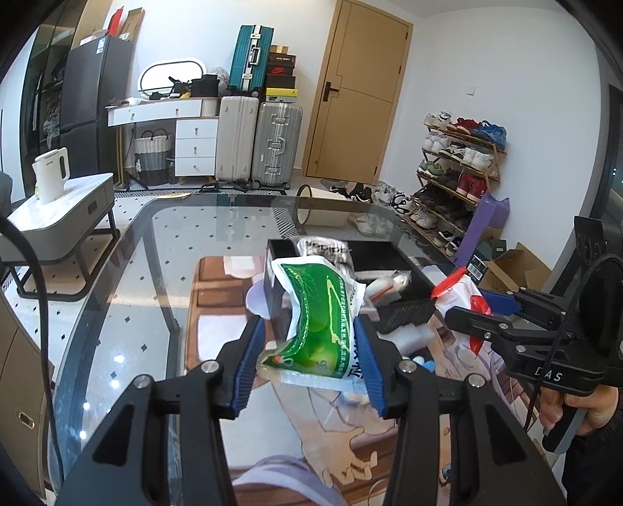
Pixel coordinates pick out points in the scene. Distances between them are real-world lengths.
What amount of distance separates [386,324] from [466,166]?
1.56 metres

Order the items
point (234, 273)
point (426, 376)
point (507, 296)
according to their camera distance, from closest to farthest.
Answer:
1. point (426, 376)
2. point (507, 296)
3. point (234, 273)

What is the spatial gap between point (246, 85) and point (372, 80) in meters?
1.39

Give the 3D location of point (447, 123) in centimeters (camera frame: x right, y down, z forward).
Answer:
(101.2, -100.2, 135.2)

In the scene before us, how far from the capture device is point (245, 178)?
1.85m

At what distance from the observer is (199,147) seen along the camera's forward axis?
1593 millimetres

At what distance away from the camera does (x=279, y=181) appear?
191.8 cm

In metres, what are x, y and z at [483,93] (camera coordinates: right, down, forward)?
(1.359, -1.303, 1.164)

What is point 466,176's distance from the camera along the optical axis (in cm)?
131.8

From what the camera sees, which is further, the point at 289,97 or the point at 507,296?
the point at 289,97

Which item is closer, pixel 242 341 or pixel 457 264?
pixel 242 341

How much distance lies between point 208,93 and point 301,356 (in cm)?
201.2

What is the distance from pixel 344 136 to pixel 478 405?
104.07 inches

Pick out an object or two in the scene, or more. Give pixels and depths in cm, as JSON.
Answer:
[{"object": "green pouch", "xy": [319, 323], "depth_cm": 11.3}]

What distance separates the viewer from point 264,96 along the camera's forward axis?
5.150 ft

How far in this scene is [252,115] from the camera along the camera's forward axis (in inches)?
60.88

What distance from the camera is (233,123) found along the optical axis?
5.064ft

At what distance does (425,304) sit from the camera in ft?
0.76
